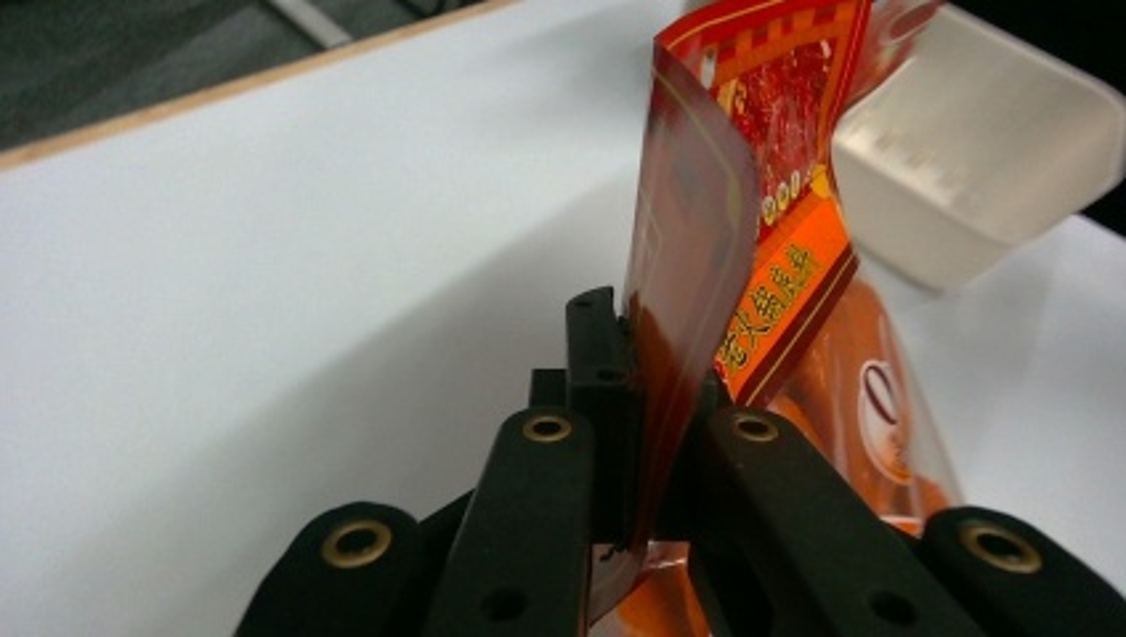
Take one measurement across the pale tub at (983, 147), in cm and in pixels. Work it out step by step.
Actual size ≈ 16.0 cm
Edges: (881, 262), (1058, 60)
Size in the image = sqrt((1058 - 881)^2 + (262 - 60)^2) = 269 px
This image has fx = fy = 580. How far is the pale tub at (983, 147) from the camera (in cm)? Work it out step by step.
Depth = focal length * actual size / size in the image = 580 * 16.0 / 269 = 34.5 cm
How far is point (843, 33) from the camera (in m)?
0.165
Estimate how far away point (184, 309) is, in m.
0.222
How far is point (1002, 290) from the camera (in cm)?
34.6
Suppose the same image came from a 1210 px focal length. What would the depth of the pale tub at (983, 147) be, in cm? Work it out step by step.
Depth = focal length * actual size / size in the image = 1210 * 16.0 / 269 = 72.0 cm
